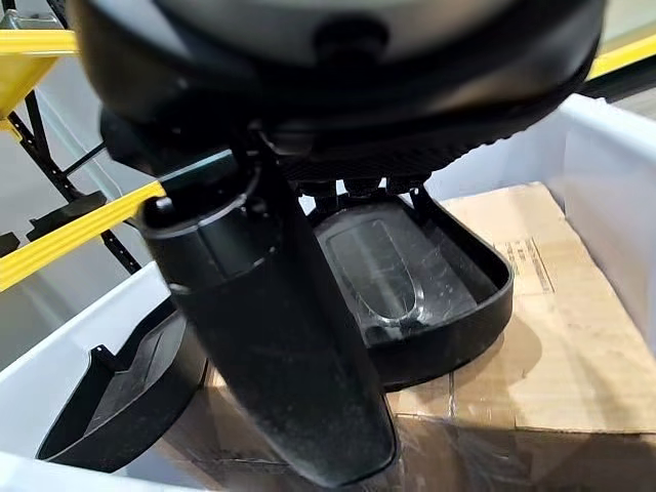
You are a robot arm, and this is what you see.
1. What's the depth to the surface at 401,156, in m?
0.064 meters.
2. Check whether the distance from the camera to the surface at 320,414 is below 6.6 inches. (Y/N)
Y.
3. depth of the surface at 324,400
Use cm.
7.3 centimeters.
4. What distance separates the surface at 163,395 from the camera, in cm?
20.5 centimeters.
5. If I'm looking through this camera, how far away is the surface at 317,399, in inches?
2.8 inches.
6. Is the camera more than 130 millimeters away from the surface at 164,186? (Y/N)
N.
